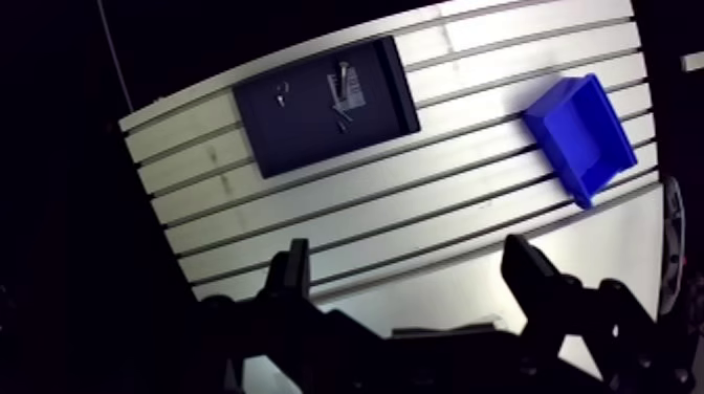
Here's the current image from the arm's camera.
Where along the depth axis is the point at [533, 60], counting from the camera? It's 0.481 meters away.
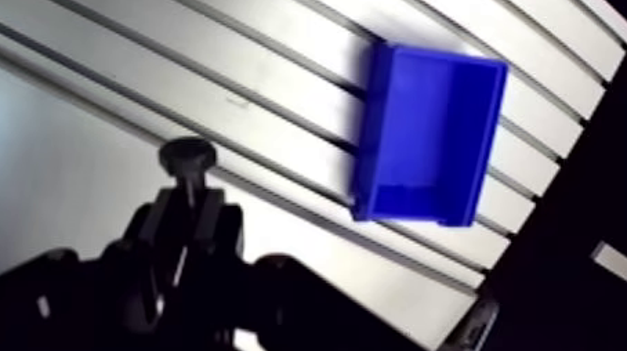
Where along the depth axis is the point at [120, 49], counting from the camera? It's 0.443 meters away.
